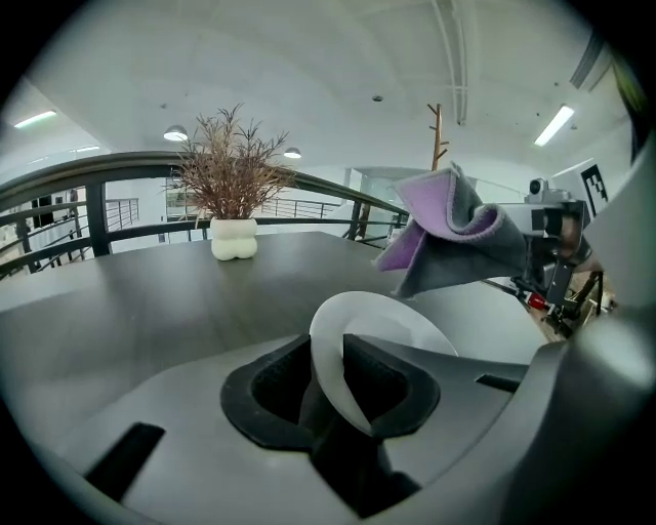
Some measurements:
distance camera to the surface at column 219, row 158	20.1 centimeters
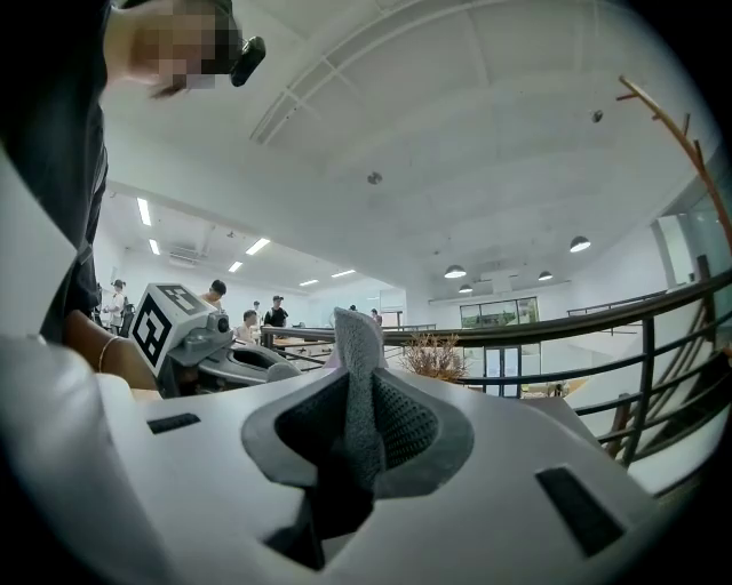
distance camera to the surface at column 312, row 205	261.2 centimeters
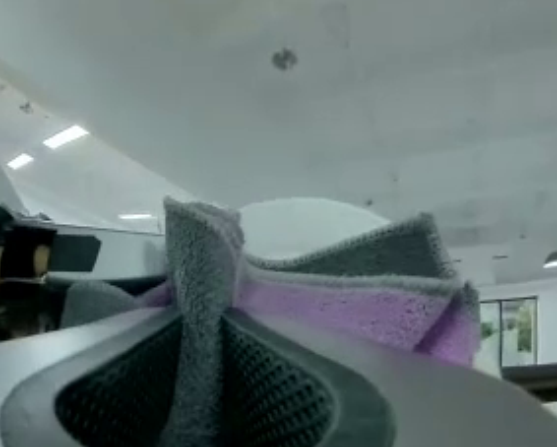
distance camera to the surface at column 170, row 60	235.1 centimeters
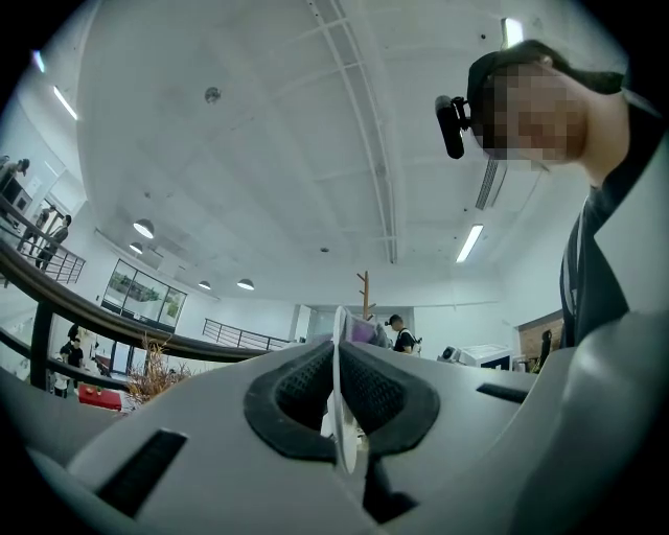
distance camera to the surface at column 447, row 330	318.7 centimeters
